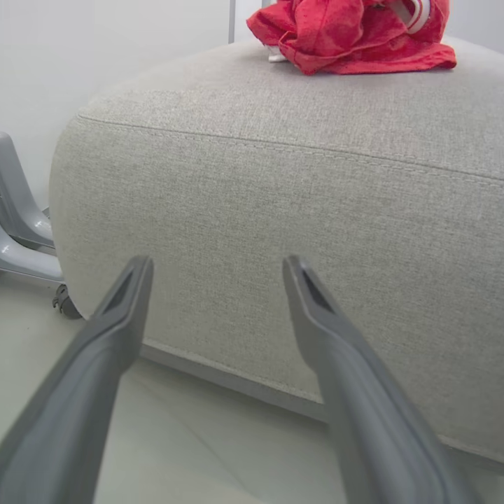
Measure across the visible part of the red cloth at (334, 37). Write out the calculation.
Actual span ≈ 17.2 cm
Endpoints: (257, 37), (441, 37)
Apparent span = 441 - 257 = 184 px
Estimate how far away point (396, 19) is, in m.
0.29
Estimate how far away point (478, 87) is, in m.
0.26
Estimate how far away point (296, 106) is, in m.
0.25
